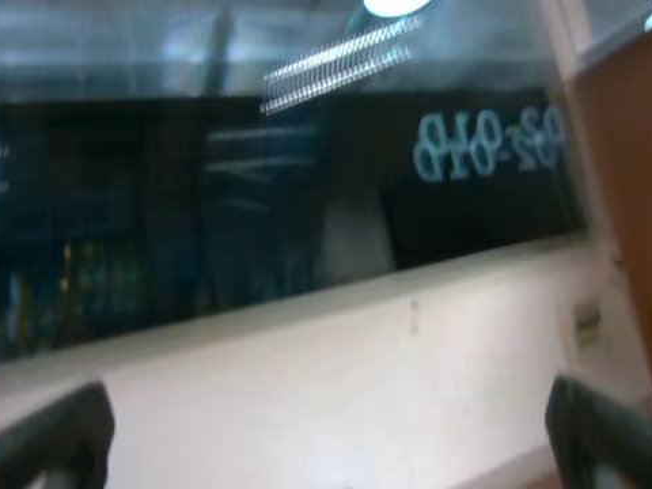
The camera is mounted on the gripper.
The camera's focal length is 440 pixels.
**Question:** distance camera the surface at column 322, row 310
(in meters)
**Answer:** 0.723 meters.

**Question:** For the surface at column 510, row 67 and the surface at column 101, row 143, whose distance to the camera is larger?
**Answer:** The surface at column 510, row 67.

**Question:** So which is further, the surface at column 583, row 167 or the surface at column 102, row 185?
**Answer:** The surface at column 583, row 167.

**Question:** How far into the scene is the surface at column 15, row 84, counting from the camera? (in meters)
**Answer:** 0.608 meters.

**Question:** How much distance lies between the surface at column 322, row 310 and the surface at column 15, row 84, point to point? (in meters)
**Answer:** 0.547 meters.

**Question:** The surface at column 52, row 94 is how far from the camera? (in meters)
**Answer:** 0.624 meters.

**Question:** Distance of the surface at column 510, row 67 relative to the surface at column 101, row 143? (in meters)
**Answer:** 0.837 meters.

